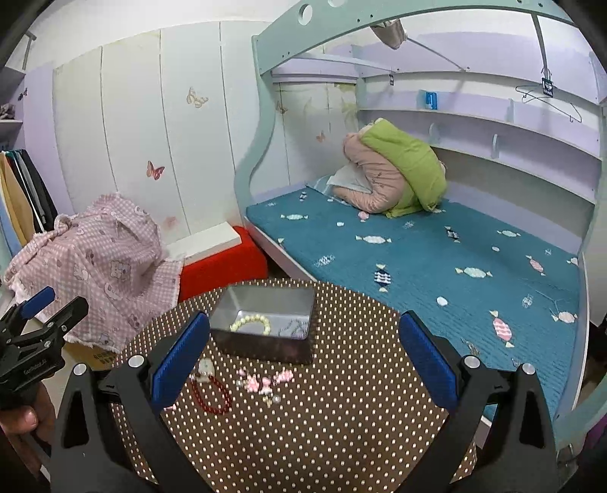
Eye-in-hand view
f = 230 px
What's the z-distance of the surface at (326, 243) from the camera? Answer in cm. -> 111.2
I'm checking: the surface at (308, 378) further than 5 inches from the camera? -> yes
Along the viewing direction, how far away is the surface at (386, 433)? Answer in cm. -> 19.5
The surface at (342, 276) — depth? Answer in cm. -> 89.1
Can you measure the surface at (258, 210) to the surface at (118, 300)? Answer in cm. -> 105.7
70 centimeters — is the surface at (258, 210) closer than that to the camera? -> no
